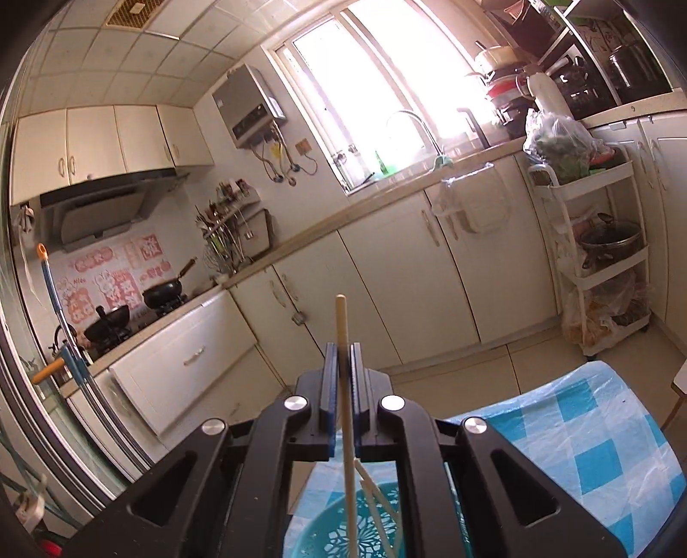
Does the point at x=361, y=380 lie farther from the camera than the point at x=349, y=154? (Y/N)
Answer: N.
Along the viewing direction, how far away is the point at x=433, y=348? Round it.
Answer: 108 cm.
between the point at x=442, y=93 and the point at x=299, y=106 which is further from camera
Answer: The point at x=299, y=106.
